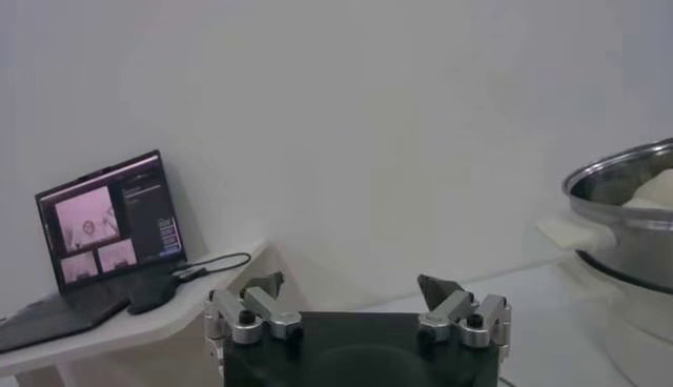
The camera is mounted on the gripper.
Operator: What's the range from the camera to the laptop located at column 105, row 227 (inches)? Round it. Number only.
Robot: 31
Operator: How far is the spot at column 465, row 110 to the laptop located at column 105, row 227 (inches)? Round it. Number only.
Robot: 32
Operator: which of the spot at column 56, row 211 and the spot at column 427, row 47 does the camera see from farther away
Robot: spot at column 56, row 211
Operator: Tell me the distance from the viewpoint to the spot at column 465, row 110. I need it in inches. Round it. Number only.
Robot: 26
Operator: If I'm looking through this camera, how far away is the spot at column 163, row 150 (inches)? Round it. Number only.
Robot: 31
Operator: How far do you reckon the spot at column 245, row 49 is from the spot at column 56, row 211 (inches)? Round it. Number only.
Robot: 24
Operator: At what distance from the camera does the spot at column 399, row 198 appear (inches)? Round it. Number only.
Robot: 28
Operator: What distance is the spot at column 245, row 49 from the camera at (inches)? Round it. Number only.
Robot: 28
